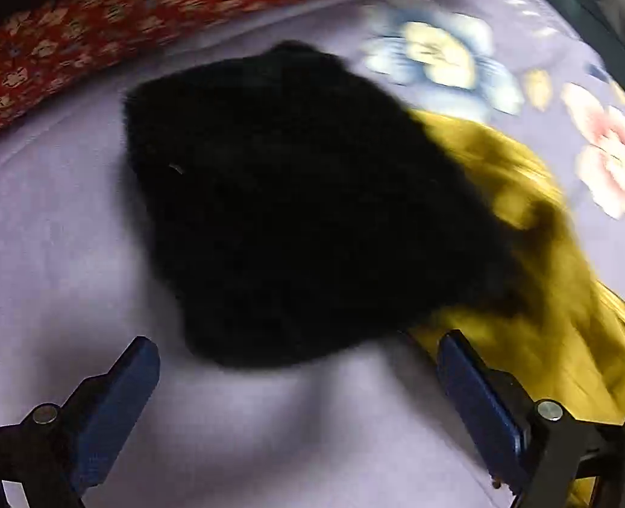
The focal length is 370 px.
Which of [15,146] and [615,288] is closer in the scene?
[15,146]

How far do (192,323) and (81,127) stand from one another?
0.460 ft

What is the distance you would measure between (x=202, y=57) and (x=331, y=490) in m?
0.27

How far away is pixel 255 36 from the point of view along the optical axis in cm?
21.8

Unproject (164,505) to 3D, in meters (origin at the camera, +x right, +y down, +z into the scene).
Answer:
(-0.073, 0.128, 0.145)

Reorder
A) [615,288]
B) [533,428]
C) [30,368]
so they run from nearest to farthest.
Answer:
1. [533,428]
2. [30,368]
3. [615,288]

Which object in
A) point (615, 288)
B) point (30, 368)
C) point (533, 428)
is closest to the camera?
point (533, 428)

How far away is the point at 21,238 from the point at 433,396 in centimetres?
24.8

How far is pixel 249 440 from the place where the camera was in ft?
0.54

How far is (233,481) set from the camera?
6.12 inches

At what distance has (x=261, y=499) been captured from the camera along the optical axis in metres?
0.15

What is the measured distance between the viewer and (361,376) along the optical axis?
0.18m

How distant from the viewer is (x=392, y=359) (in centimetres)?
18.6

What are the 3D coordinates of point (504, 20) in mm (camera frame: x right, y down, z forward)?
(202, -236, 288)

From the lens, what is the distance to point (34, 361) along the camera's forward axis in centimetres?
15.5

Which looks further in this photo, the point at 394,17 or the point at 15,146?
the point at 394,17

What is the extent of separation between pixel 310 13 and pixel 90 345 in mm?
263

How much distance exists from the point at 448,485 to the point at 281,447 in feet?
0.32

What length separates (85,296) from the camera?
17.0 centimetres

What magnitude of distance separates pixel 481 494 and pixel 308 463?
111 mm

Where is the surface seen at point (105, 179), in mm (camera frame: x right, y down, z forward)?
(-119, -41, 186)

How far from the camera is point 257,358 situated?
6.44 inches
